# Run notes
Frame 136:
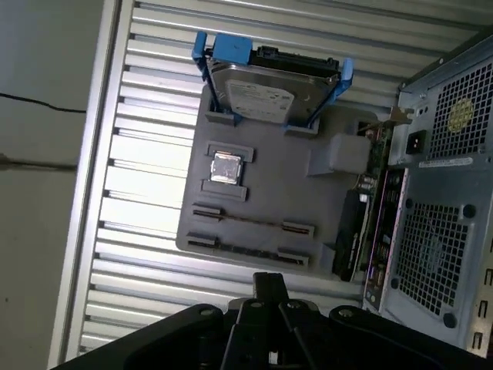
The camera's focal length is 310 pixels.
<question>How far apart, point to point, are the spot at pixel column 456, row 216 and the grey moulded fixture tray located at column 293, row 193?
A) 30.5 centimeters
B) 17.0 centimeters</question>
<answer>B</answer>
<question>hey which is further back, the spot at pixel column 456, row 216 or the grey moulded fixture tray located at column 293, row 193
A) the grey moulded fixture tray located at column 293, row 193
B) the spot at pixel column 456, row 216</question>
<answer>A</answer>
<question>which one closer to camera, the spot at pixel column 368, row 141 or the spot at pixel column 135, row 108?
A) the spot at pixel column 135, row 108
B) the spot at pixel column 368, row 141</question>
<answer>B</answer>
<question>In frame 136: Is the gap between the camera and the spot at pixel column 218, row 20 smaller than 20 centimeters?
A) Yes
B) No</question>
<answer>B</answer>
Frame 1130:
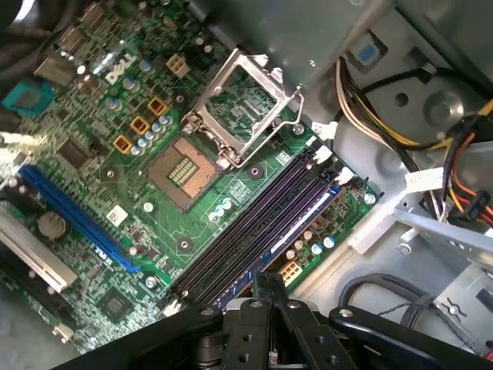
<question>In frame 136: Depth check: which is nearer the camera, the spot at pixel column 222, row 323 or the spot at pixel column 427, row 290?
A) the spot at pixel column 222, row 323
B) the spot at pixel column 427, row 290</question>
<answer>A</answer>
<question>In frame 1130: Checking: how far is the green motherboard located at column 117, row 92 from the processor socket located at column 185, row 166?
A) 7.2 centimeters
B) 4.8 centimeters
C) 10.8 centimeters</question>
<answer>A</answer>
